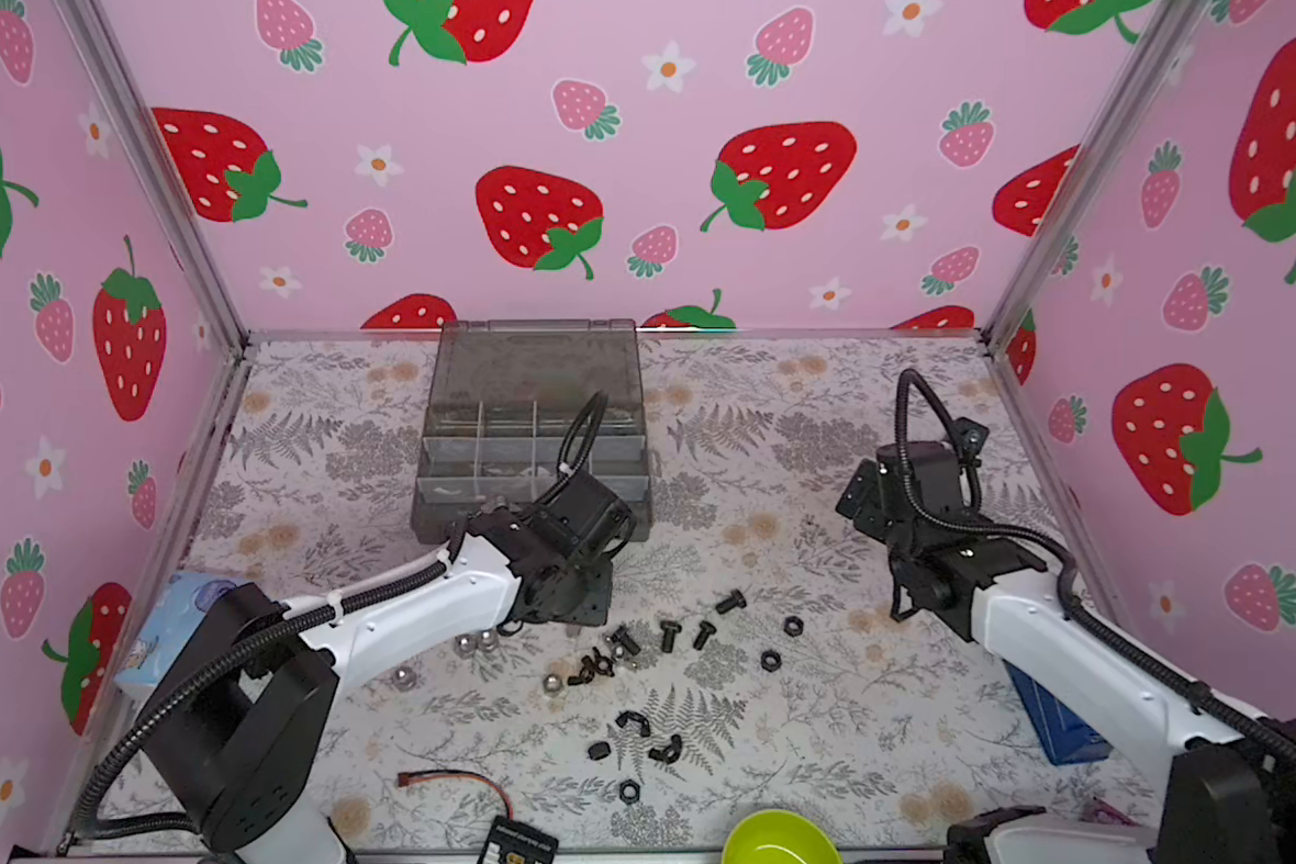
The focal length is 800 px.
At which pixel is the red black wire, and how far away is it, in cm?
(402, 778), 83.0 cm
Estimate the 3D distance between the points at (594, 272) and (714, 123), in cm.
28.0
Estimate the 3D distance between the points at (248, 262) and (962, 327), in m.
1.106
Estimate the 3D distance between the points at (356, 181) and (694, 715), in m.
0.785
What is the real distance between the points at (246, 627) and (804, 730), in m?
0.628
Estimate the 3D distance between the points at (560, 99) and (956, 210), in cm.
57.0
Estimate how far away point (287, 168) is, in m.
1.062
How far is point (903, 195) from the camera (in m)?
1.096
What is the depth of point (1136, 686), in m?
0.489
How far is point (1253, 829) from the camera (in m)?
0.413
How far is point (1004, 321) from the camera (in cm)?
123.3
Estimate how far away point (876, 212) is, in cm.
111.7
